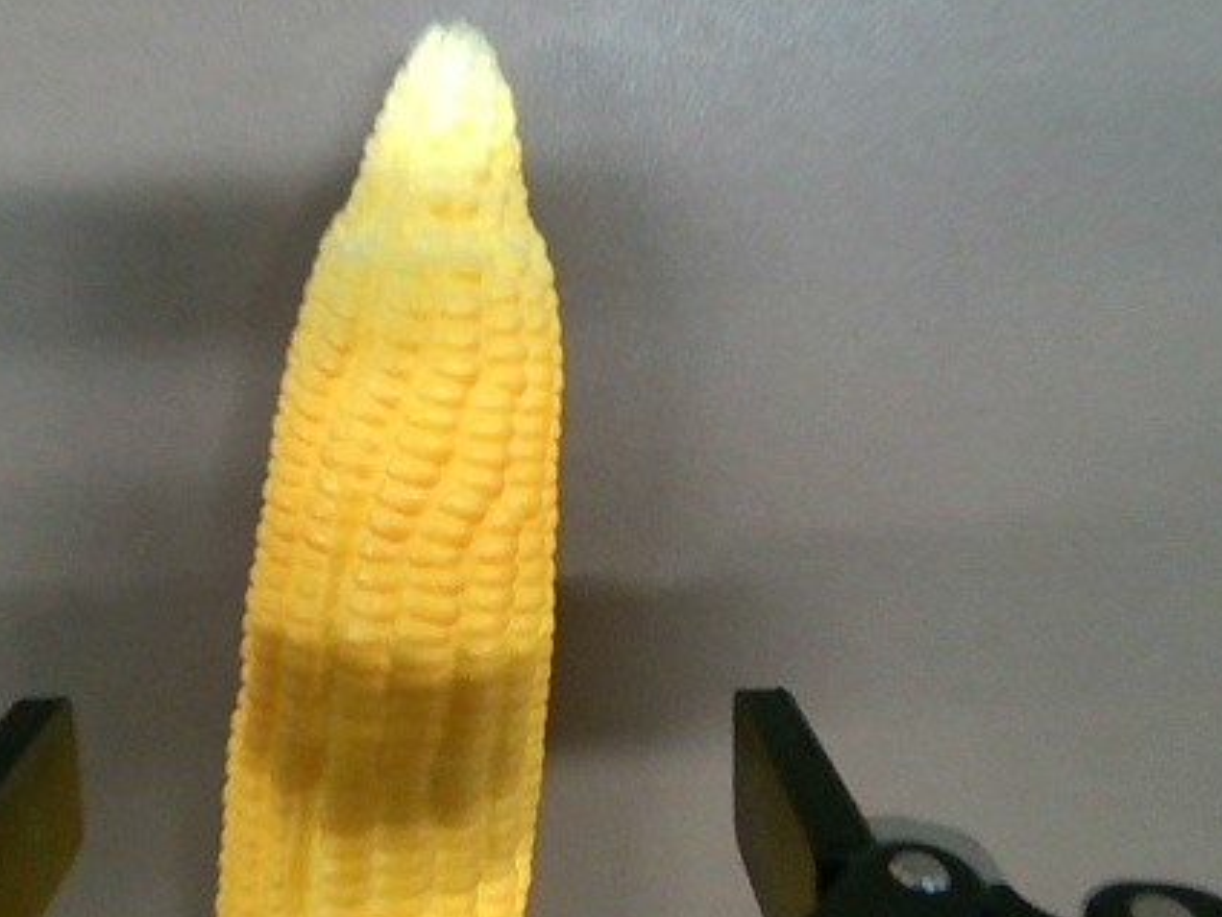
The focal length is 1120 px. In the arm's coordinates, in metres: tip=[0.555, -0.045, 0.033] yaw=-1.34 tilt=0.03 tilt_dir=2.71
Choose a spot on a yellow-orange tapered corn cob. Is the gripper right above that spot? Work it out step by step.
Yellow-orange tapered corn cob: pixel (390, 722)
Going straight down, the gripper lands at: (409, 707)
Offset right in the image ≈ -0.001 m
Offset up in the image ≈ 0.003 m
Image right, in the arm's axes = (cos(yaw), sin(yaw)) = (cos(-1.34), sin(-1.34)) = (0.229, -0.973)
Image up, in the arm's axes = (-sin(yaw), cos(yaw)) = (0.973, 0.229)
Move = offset right · image right + offset up · image up = -0.001 · (0.229, -0.973) + 0.003 · (0.973, 0.229) = (0.003, 0.002) m
Goal = tip + move = (0.555, -0.045) + (0.003, 0.002) = (0.558, -0.043) m
Length of the move = √(0.003² + 0.002²) = 0.004 m
Lined up (within 0.02 m)? 0.004 < 0.02, so yes
